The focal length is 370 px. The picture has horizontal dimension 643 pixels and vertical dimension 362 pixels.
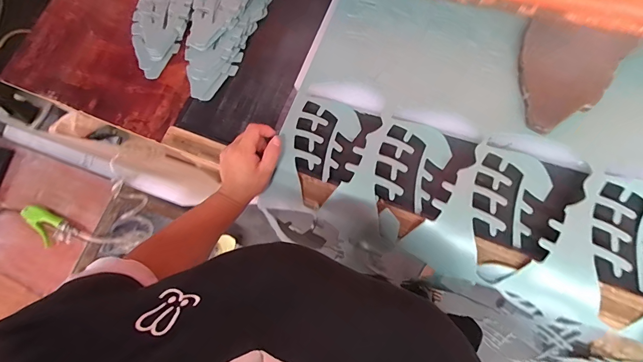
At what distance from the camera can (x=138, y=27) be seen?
2.267 ft

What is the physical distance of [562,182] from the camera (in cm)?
47.1

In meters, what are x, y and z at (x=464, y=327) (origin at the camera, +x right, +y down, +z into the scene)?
(0.208, 0.212, 0.541)

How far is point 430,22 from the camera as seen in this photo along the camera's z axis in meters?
0.561

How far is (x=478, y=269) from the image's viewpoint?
0.445m

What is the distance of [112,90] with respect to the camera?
0.669 metres

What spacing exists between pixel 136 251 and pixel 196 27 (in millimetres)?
406

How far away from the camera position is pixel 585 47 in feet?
1.528

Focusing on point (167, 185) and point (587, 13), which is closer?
point (587, 13)

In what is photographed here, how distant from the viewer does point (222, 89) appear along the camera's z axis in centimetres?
61.6

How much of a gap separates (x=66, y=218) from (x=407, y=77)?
2.728 ft

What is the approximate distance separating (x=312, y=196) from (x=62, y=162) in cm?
78.5

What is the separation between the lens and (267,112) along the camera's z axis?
1.934 feet

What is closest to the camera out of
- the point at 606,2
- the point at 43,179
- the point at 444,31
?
the point at 606,2

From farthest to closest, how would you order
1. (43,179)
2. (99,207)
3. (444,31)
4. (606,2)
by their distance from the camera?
1. (43,179)
2. (99,207)
3. (444,31)
4. (606,2)

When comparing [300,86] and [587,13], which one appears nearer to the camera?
[587,13]

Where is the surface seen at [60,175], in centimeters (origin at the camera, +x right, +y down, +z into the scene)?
(-65.6, -1.5, 94.0)

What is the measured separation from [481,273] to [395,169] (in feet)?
0.536

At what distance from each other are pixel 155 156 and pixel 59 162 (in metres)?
0.238

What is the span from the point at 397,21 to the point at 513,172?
0.921ft

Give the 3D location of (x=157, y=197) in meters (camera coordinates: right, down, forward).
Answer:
(-0.414, 0.041, 0.943)

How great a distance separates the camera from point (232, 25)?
2.046 feet

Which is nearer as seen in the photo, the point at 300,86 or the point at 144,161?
the point at 300,86
